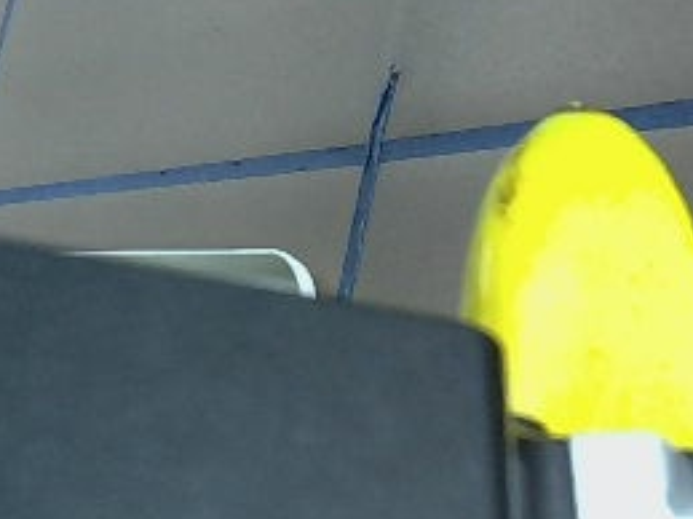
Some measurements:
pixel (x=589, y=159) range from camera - 13 centimeters.
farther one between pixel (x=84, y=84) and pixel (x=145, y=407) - Pixel (x=84, y=84).
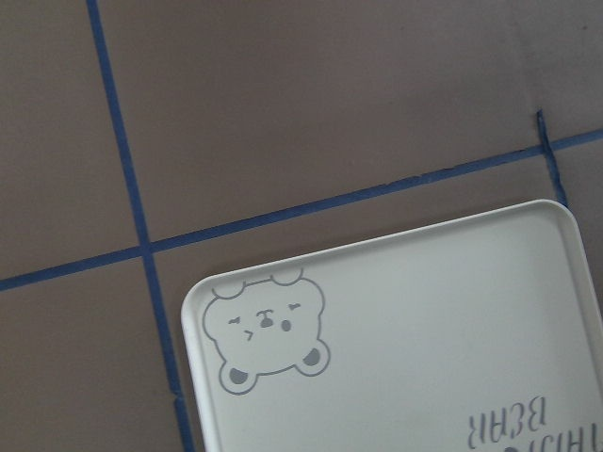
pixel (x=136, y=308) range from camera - 41 centimeters.
